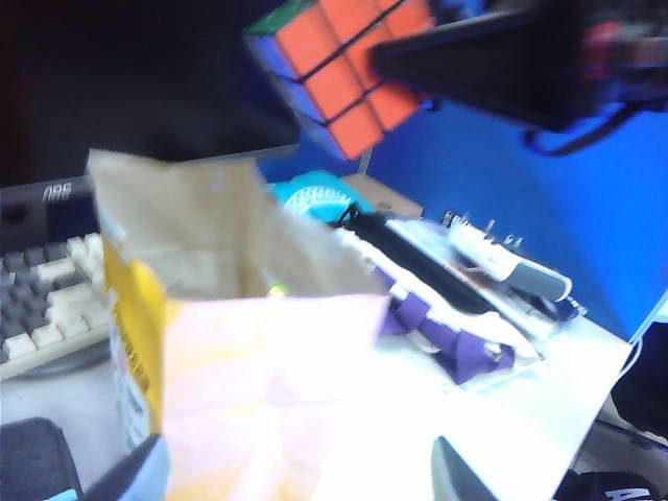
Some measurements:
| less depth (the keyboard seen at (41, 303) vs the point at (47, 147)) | point at (47, 147) |
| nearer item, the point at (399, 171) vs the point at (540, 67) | point at (540, 67) |
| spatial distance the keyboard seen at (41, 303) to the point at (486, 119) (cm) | 69.2 |
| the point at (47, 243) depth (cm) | 54.4 |
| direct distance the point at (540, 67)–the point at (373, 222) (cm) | 53.2 |
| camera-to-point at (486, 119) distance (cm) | 80.2 |
